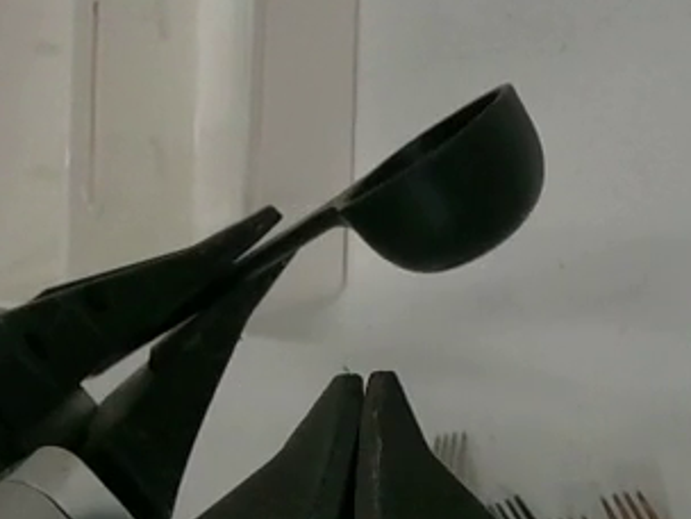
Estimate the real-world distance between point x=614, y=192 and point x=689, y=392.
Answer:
9.4 centimetres
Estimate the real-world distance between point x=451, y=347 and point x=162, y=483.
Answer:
26.7 centimetres
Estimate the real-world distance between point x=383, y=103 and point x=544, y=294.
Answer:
14.0 centimetres
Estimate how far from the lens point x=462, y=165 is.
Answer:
19.4 centimetres
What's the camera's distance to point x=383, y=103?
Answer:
48.6 centimetres
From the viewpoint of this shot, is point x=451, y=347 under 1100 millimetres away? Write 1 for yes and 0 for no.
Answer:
1
